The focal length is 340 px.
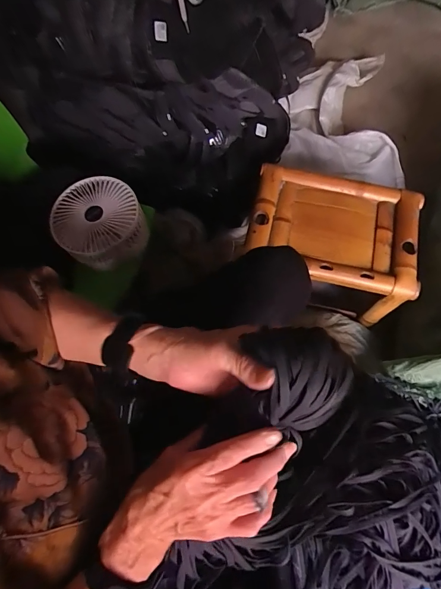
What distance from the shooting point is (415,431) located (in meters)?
0.499

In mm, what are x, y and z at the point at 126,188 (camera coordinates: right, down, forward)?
(-175, -197, 628)

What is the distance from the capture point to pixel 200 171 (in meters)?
0.865

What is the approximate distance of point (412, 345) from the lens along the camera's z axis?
2.344ft

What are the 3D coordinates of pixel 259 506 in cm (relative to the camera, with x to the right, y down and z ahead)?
(3.1, 17.1, 27.4)

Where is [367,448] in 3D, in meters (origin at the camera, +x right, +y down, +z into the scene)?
(0.196, 0.205, 0.451)

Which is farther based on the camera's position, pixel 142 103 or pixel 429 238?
pixel 429 238

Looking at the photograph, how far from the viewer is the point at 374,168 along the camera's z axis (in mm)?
1084

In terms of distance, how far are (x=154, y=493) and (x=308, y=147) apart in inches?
42.50

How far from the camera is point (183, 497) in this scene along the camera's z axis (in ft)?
0.893

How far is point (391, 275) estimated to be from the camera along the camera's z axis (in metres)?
0.696

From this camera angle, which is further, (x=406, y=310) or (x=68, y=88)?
(x=406, y=310)

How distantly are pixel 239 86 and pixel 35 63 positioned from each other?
38.9 centimetres

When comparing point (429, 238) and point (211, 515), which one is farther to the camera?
point (429, 238)

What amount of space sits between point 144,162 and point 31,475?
72.3 centimetres

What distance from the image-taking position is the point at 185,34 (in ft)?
2.092

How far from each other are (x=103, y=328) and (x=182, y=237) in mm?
622

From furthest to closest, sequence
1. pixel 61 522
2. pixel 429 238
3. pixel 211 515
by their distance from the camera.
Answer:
pixel 429 238
pixel 61 522
pixel 211 515

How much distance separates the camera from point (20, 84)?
25.87 inches

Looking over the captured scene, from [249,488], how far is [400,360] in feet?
1.888

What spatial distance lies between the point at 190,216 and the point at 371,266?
0.482 m

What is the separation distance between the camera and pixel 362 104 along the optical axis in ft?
4.108

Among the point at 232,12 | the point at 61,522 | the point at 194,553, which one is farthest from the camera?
the point at 232,12
